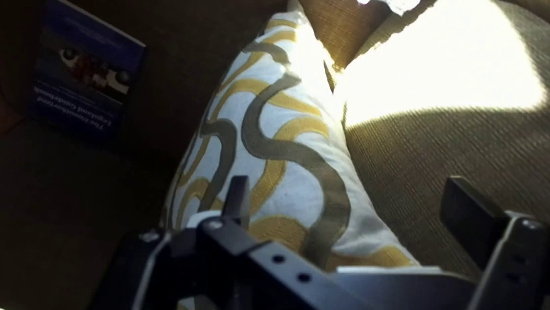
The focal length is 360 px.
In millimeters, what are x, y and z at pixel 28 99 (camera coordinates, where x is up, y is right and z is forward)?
(106, -471, 687)

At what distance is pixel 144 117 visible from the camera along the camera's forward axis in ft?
2.246

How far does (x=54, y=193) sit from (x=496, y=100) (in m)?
0.705

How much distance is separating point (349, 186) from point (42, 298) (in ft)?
1.987

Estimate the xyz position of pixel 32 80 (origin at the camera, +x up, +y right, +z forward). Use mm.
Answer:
(137, -445, 661)

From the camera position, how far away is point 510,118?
29.7 centimetres

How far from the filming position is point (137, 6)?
55.9 cm

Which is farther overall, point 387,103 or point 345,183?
point 387,103

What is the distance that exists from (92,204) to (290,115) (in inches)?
20.02

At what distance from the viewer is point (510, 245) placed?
97mm

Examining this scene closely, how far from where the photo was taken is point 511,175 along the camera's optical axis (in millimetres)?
281

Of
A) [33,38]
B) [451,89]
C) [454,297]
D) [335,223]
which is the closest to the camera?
[454,297]

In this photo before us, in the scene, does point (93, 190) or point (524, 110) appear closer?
point (524, 110)

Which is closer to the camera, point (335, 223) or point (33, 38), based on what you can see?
point (335, 223)

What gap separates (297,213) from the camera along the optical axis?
0.848ft

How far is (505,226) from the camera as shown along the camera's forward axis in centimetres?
12.3

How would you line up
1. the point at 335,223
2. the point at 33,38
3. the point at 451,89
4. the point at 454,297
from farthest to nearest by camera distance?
the point at 33,38 > the point at 451,89 > the point at 335,223 > the point at 454,297

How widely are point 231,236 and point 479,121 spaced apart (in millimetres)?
287

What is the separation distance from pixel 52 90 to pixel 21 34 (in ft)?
0.334

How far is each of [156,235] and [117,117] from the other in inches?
25.29

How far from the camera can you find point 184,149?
718 millimetres

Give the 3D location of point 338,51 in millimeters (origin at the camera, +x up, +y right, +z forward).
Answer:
(161, 99, 556)

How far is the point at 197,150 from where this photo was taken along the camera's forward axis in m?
0.408
